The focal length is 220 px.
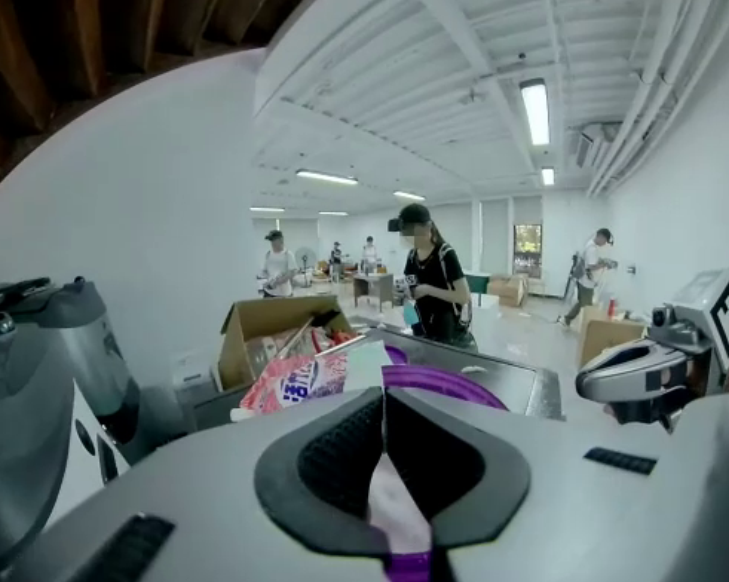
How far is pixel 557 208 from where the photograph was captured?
150.99 inches

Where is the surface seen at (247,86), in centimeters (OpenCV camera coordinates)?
(-78.9, -130.7, 104.2)

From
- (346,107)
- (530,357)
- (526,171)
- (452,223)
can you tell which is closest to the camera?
(346,107)

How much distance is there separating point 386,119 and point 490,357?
2805 mm

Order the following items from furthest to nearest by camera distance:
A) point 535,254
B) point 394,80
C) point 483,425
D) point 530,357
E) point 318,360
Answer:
point 535,254, point 530,357, point 394,80, point 318,360, point 483,425

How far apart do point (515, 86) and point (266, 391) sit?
2618 millimetres

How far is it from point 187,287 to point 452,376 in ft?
4.339

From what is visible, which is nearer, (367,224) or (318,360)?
(318,360)

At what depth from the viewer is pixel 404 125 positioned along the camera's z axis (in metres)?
2.365

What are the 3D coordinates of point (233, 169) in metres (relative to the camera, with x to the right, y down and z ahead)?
(-0.793, -0.711, 1.138)

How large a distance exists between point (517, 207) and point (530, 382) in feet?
19.524

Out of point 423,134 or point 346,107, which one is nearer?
point 346,107

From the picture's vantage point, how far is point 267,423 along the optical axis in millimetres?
71

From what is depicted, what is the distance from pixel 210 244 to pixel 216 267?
0.137m

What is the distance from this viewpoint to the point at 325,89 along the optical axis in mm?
1658

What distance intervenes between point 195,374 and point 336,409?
968mm

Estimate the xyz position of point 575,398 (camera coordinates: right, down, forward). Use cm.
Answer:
(197.4, 106.9, 151.7)

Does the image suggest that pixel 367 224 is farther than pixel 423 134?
Yes

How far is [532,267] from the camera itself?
181.59 inches

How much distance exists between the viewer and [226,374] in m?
0.840

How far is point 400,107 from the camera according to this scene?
1971 mm

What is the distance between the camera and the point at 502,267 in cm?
511.6

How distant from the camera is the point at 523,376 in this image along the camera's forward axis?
40.4cm
